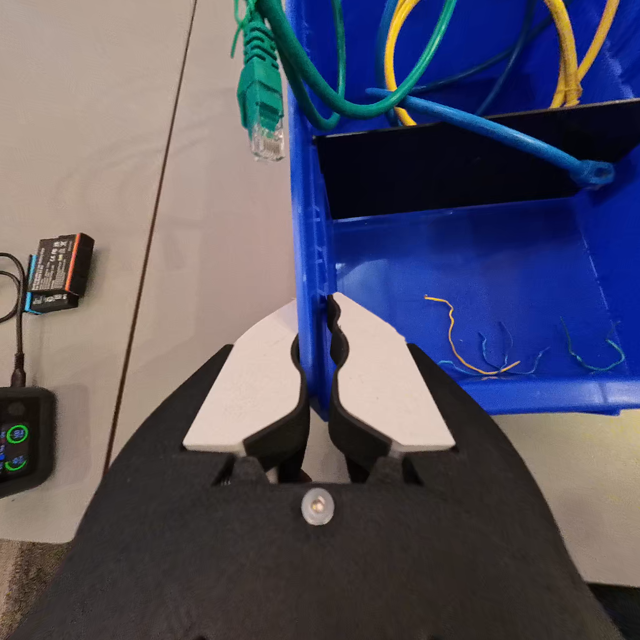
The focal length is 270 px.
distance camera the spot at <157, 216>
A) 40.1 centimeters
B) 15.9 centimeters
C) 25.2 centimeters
C
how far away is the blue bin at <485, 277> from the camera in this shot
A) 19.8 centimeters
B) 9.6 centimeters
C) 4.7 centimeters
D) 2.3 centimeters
A
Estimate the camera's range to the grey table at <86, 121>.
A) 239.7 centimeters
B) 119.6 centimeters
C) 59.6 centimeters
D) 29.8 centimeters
D
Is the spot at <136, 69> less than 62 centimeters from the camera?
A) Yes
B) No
A
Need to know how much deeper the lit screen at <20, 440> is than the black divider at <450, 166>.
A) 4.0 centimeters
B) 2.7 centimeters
B
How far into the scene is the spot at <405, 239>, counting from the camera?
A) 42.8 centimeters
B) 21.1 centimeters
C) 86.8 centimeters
B
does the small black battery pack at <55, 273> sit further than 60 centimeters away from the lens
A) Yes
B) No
B
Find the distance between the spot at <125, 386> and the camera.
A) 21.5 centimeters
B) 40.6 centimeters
A
